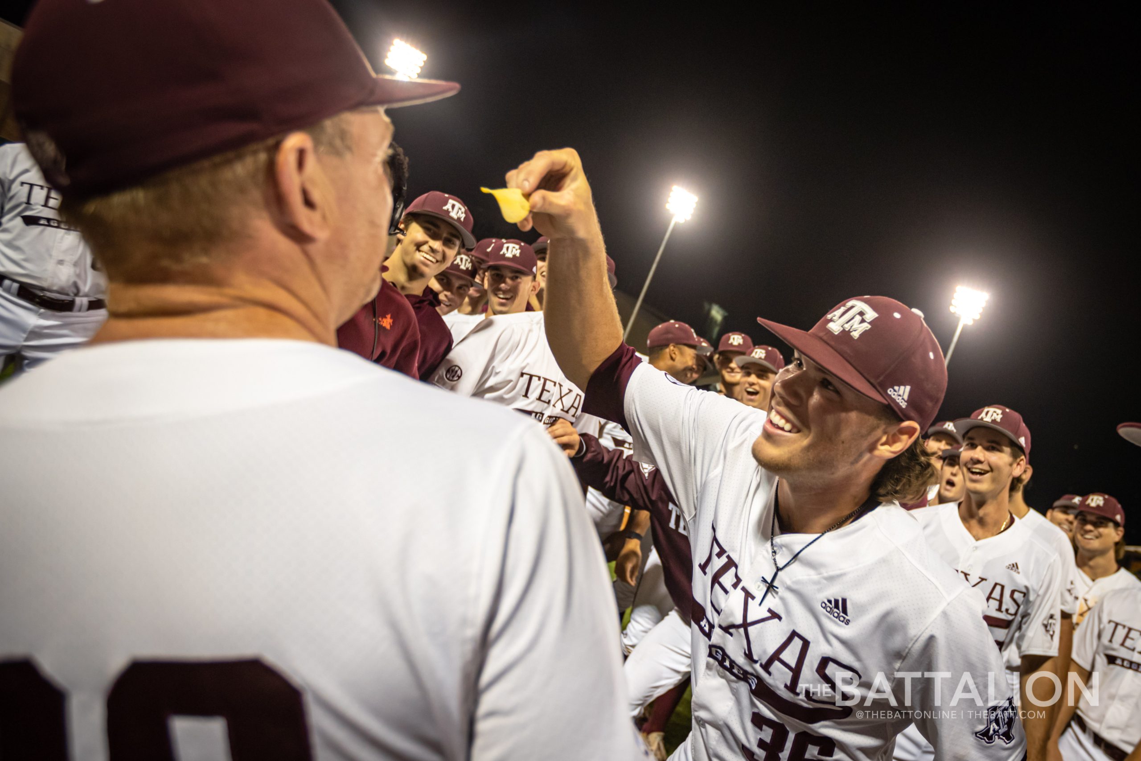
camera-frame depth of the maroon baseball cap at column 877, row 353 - 83.6 centimetres.
